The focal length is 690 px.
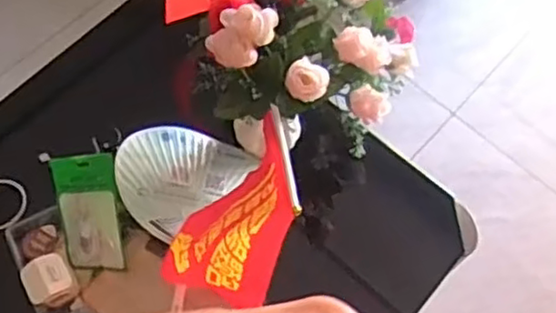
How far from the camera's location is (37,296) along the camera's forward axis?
86.9 centimetres

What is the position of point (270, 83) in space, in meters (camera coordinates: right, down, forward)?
(-0.009, -0.095, 0.896)

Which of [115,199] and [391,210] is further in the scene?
[391,210]

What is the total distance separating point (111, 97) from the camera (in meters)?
2.019

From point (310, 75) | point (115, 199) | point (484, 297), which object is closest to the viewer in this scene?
point (310, 75)

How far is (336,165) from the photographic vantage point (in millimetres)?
1261

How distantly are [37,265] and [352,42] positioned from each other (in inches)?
18.89

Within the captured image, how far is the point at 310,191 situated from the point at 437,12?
709 millimetres

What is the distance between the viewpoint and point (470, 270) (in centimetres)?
141.8

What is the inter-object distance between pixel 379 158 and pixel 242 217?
48.6 centimetres

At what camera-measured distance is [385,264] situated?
4.121 feet

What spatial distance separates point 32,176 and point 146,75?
3.315 feet

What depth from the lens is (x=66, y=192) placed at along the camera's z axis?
0.928 metres

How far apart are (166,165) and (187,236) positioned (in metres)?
0.136

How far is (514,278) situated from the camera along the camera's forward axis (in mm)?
1428

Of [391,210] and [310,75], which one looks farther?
[391,210]

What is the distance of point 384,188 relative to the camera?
121.6cm

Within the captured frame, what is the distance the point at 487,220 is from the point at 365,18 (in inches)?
34.50

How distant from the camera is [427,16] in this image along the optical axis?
1.757m

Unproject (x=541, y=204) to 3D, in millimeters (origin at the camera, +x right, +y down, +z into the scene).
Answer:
(595, 107, 1576)

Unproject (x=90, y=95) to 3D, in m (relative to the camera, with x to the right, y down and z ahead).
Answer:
(-0.547, -0.177, 2.014)

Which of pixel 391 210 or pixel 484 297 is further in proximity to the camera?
pixel 484 297

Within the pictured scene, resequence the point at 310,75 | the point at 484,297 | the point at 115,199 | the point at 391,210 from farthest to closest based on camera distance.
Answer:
1. the point at 484,297
2. the point at 391,210
3. the point at 115,199
4. the point at 310,75
